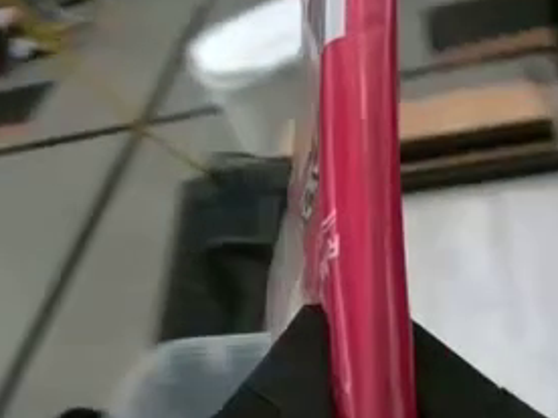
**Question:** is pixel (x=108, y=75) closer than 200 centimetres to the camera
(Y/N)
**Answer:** N

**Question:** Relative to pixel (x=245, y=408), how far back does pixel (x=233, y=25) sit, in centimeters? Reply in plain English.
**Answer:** The gap is 168 centimetres.

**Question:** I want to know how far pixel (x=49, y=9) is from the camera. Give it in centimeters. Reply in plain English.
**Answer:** Its depth is about 450 centimetres.

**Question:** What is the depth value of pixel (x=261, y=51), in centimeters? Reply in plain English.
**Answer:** The depth is 157 centimetres.

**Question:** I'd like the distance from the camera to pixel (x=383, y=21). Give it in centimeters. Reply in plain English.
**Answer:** Its depth is about 10 centimetres.

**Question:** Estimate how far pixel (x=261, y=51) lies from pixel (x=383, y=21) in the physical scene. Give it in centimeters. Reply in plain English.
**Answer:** Best guess: 151 centimetres.

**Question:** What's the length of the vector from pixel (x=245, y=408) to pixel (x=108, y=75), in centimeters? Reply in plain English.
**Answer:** Estimated: 356 centimetres.

